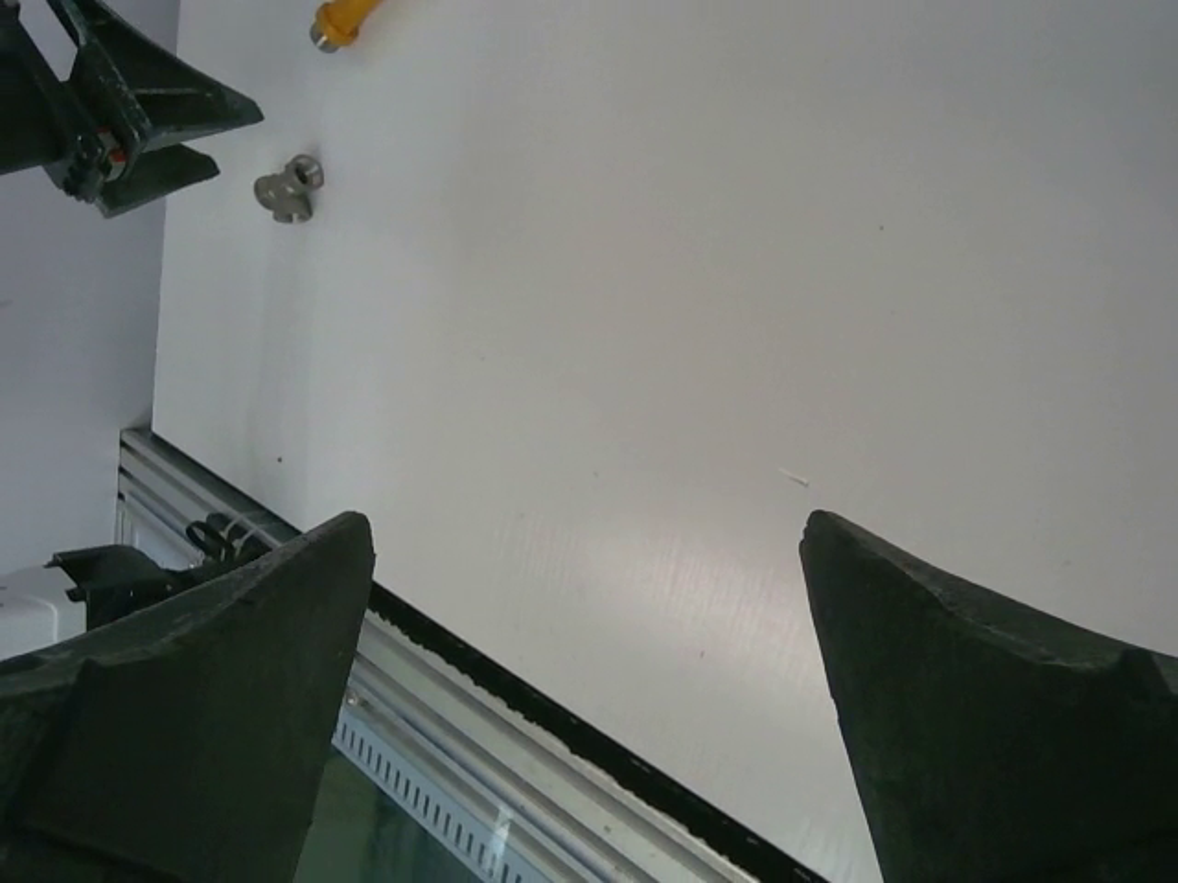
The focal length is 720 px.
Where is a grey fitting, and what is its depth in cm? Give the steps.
Position in the image: (284, 192)
Edges: (267, 209), (322, 176)
Size in pixels = √((322 − 267)² + (209 − 176)²) = 64 px
Real size ≈ 4.7 cm
Depth = focal length × real size / size in pixels = 720 × 4.7 / 64 = 52.9 cm
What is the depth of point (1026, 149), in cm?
26.8
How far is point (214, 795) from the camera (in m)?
0.086
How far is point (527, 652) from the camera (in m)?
0.439
